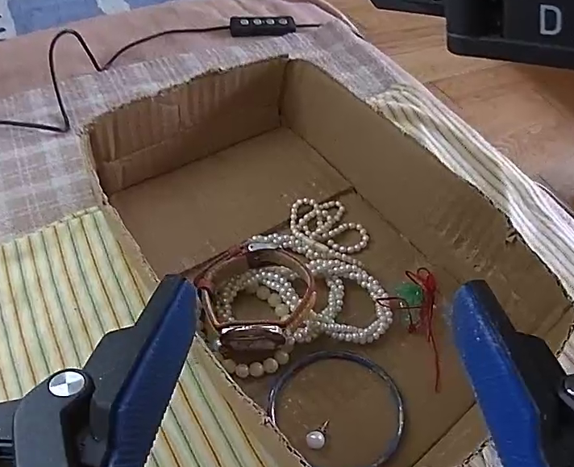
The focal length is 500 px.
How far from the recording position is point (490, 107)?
1.03 metres

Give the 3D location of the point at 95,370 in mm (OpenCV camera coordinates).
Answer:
(-35, 26, 85)

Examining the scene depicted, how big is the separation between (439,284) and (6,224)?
27.8cm

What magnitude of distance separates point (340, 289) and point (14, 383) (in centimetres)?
18.9

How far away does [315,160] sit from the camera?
0.35m

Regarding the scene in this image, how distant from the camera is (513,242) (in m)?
0.26

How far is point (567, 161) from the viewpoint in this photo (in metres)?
0.95

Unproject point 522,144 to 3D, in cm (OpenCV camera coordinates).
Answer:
(49.9, -17.8, 96.1)

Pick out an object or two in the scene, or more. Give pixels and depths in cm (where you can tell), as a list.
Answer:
- pearl necklace [329, 225]
- pearl earring [315, 439]: 22.5 cm
- watch [252, 336]: 25.0 cm
- open cardboard box [480, 207]: 27.3 cm

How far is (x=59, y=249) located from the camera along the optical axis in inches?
11.08

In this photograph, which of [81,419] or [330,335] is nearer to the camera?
[81,419]

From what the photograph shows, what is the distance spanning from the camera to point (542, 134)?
3.272 feet

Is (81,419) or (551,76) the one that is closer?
(81,419)

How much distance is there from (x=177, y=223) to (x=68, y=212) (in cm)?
7.6

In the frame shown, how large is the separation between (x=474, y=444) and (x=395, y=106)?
29.4 centimetres

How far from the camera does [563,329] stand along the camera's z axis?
0.727ft

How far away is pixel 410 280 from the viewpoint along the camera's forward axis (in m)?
0.30

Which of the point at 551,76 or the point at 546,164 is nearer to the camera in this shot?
the point at 546,164
